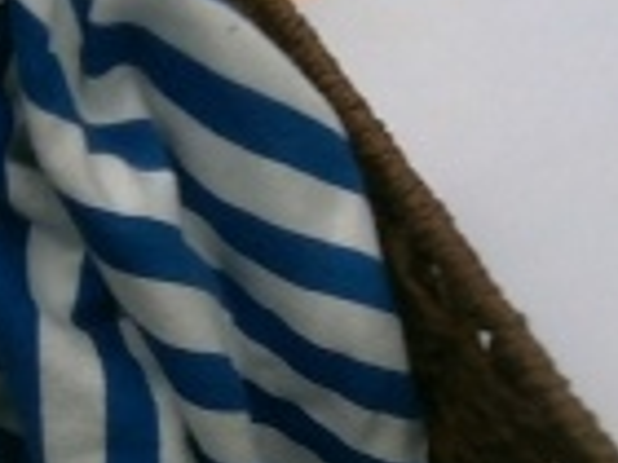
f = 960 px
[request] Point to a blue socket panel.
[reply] I can't see the blue socket panel here.
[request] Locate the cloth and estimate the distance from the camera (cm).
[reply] (147, 332), 14.8 cm
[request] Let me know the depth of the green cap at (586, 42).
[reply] I'd need a view that shows the green cap, and this one doesn't.
